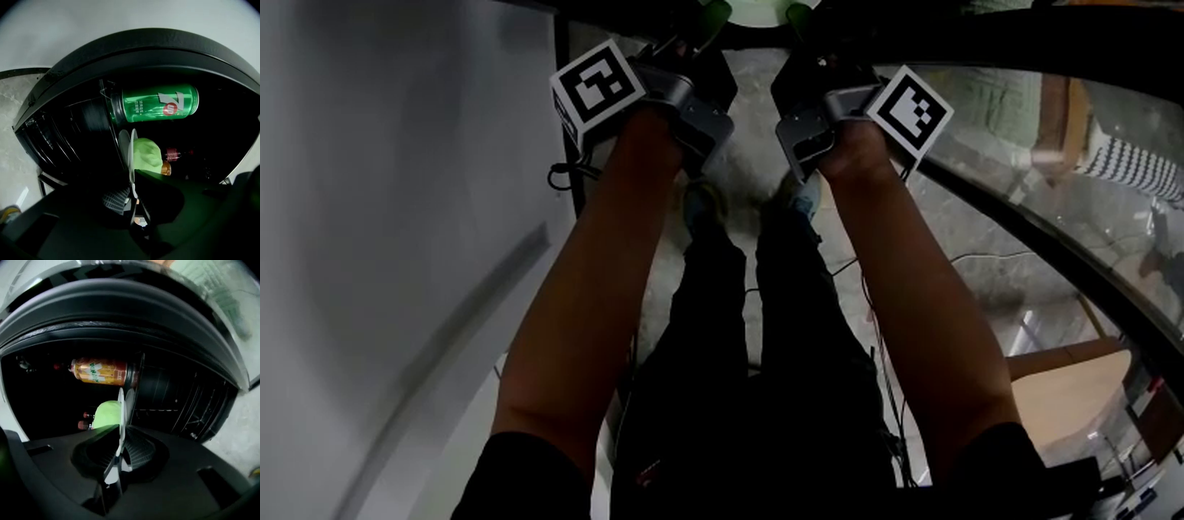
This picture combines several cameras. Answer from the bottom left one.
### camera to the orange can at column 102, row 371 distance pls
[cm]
14cm

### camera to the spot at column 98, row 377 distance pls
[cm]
14cm

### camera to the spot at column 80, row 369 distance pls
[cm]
13cm

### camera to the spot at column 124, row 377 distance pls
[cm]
15cm

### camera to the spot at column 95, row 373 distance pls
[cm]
14cm

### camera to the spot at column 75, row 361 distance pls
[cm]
13cm

